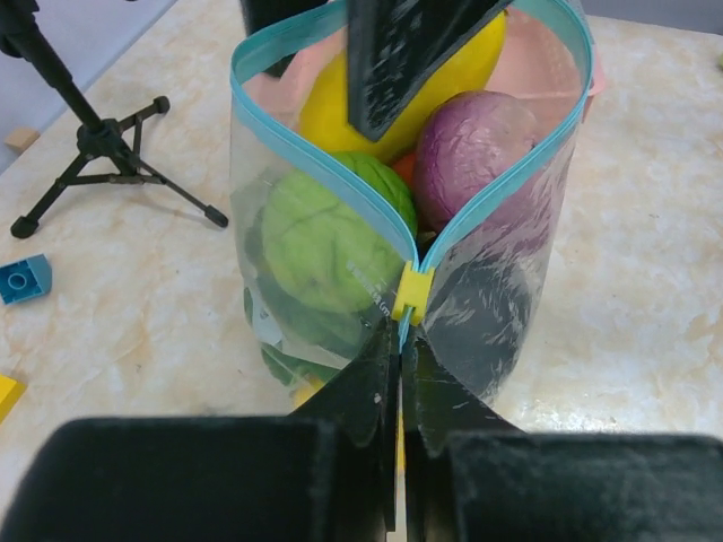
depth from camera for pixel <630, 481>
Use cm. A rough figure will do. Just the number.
3

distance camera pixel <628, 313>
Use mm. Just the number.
363

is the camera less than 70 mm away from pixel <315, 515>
Yes

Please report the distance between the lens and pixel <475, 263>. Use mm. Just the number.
153

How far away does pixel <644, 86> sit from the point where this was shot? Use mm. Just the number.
488

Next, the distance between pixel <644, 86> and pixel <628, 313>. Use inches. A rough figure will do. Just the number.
11

